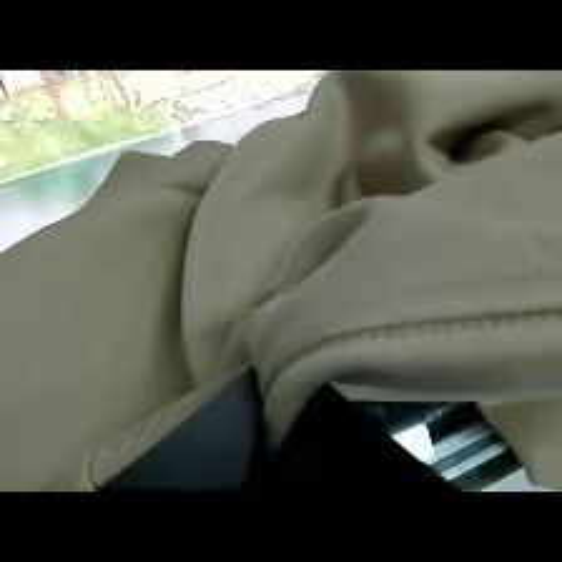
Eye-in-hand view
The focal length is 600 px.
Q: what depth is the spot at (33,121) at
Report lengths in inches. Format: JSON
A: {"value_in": 12.2}
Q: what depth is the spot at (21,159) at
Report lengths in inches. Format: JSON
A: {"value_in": 12.1}
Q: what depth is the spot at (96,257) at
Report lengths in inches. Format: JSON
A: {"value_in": 11.7}
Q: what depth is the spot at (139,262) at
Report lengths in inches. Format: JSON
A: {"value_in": 11.9}
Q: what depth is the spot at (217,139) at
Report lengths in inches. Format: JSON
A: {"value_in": 13.4}
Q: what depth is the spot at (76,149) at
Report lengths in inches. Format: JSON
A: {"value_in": 12.5}
